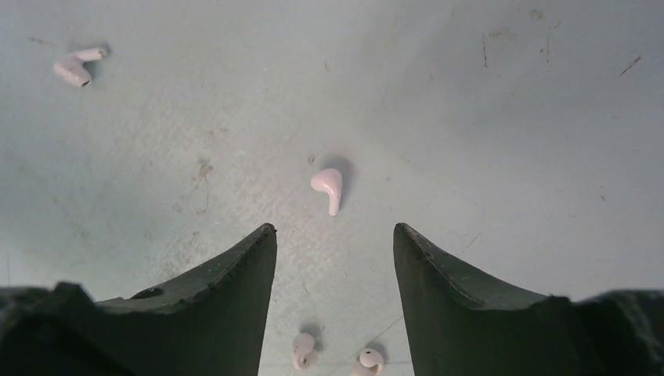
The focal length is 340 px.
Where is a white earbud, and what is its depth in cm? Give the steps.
Location: (326, 180)
Opposite edges: (321, 172), (340, 202)
Size in the image = sqrt((340 - 321)^2 + (202 - 172)^2) = 36 px
Real size ≈ 2.1 cm
Depth = focal length * real size / size in the image = 340 * 2.1 / 36 = 19.8 cm
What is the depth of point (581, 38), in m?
0.16
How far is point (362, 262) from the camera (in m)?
0.23
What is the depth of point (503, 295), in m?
0.07
